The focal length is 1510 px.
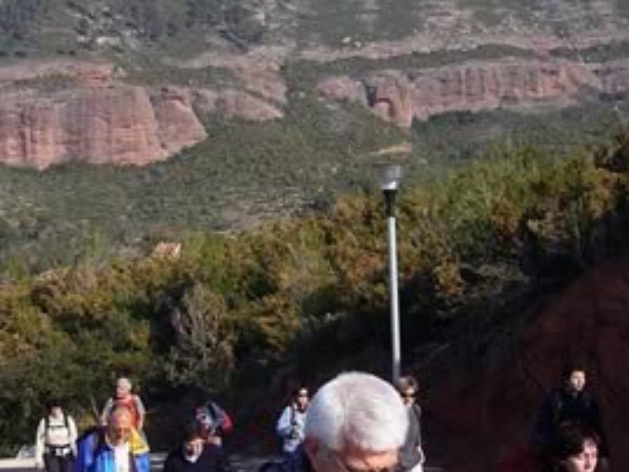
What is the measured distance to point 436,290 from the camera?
102 ft

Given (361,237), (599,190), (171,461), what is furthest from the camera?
(361,237)

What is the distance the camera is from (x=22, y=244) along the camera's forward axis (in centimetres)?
7819

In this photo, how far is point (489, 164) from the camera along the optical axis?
124ft

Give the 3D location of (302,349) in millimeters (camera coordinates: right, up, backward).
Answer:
(-281, -2736, -36315)

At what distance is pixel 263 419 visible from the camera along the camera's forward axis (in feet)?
121

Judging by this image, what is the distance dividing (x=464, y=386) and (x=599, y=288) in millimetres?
4200

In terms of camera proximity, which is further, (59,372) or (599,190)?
(59,372)

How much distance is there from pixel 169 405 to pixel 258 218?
33.6 m

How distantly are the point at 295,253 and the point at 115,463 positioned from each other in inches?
1220

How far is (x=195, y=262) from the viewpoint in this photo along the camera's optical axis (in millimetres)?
47477

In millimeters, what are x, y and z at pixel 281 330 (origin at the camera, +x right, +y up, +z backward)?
(-853, -2476, -39362)

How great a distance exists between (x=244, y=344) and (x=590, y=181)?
16.7 meters

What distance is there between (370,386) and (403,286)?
28.4 m

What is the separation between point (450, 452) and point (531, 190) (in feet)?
20.6

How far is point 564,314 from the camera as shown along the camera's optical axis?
84.0ft

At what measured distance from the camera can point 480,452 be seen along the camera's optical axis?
88.5ft

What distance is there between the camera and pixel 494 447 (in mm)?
26711

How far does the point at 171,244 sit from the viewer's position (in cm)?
6093

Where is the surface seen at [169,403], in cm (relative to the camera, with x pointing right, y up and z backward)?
(-411, -474, -4274)

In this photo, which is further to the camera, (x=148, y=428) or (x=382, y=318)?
(x=148, y=428)

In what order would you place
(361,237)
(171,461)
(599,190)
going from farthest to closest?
(361,237) → (599,190) → (171,461)

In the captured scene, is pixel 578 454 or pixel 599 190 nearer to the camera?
pixel 578 454
